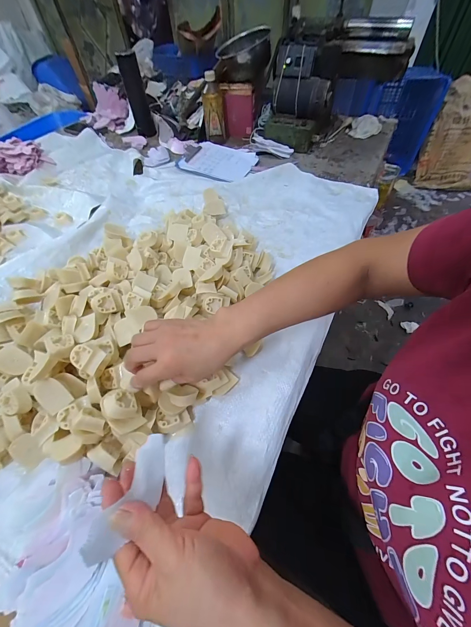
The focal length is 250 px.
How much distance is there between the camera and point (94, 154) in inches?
33.48

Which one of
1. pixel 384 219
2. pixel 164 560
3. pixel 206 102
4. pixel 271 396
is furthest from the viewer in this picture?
pixel 384 219

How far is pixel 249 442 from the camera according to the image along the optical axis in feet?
1.147

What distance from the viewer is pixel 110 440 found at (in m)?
0.343

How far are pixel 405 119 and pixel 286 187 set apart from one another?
1.689 metres

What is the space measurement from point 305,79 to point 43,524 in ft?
3.512

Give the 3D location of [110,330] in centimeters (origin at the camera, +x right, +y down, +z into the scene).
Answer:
(-20.6, 2.8, 41.7)

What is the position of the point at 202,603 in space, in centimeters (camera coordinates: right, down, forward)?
(-2.1, 18.8, 16.4)

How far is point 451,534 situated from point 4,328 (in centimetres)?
57.2

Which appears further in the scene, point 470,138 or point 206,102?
point 470,138

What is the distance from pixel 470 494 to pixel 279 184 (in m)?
0.702

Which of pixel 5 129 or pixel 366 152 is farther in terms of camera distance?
pixel 5 129

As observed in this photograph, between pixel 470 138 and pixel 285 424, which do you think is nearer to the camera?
pixel 285 424

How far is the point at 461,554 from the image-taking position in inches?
5.76

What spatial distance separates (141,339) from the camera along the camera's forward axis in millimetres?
310

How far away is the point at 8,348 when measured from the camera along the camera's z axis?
362 mm

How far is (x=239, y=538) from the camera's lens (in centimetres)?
20.9

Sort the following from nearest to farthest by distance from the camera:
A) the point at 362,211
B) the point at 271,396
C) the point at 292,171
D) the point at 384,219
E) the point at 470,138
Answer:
1. the point at 271,396
2. the point at 362,211
3. the point at 292,171
4. the point at 384,219
5. the point at 470,138

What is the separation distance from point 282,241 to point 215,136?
540 mm

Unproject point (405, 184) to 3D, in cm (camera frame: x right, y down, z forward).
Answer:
(126.8, -96.6, 189.3)

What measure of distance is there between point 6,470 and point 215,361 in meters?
0.331

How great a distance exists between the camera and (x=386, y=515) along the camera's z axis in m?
0.190

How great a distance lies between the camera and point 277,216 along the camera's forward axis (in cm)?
63.3
